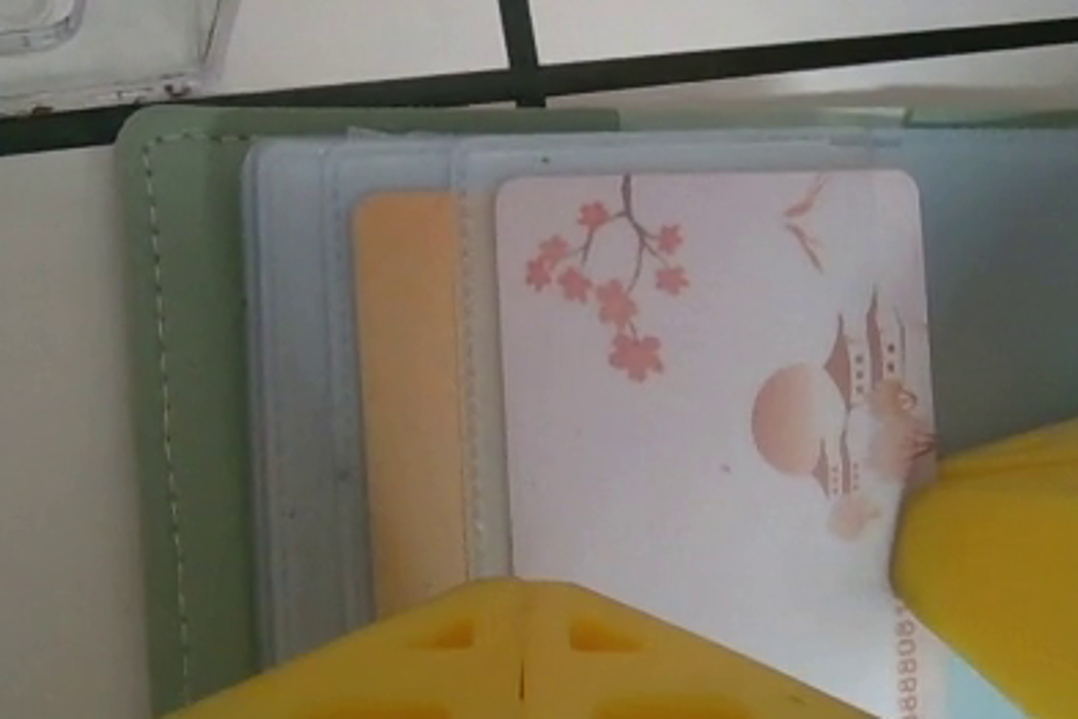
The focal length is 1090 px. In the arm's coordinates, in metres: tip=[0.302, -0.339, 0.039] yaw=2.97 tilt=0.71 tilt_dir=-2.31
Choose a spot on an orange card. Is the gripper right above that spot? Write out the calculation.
Orange card: pixel (407, 404)
Going straight down, the gripper lands at: (447, 597)
Error right in the picture ≈ -0.004 m
Error up in the picture ≈ 0.020 m
Picture right, in the arm's axes = (cos(yaw), sin(yaw)) = (cos(2.97), sin(2.97)) = (-0.985, 0.171)
Picture up, in the arm's axes = (-sin(yaw), cos(yaw)) = (-0.171, -0.985)
Move = error right × picture right + error up × picture up = -0.004 × (-0.985, 0.171) + 0.020 × (-0.171, -0.985) = (0.001, -0.020) m
New position = tip + move = (0.302, -0.339) + (0.001, -0.020) = (0.303, -0.359) m
Length of the move = √(0.001² + (-0.020)²) = 0.02002 m
Lined up (within 0.02 m)? 0.02002 ≥ 0.02, so no
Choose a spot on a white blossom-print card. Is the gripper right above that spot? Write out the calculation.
White blossom-print card: pixel (706, 374)
Going straight down, the gripper lands at: (447, 597)
Error right in the picture ≈ 0.031 m
Error up in the picture ≈ 0.023 m
Picture right, in the arm's axes = (cos(yaw), sin(yaw)) = (cos(2.97), sin(2.97)) = (-0.985, 0.171)
Picture up, in the arm's axes = (-sin(yaw), cos(yaw)) = (-0.171, -0.985)
Move = error right × picture right + error up × picture up = 0.031 × (-0.985, 0.171) + 0.023 × (-0.171, -0.985) = (-0.034, -0.017) m
New position = tip + move = (0.302, -0.339) + (-0.034, -0.017) = (0.268, -0.356) m
Length of the move = √((-0.034)² + (-0.017)²) = 0.038 m
Lined up (within 0.02 m)? 0.038 ≥ 0.02, so no
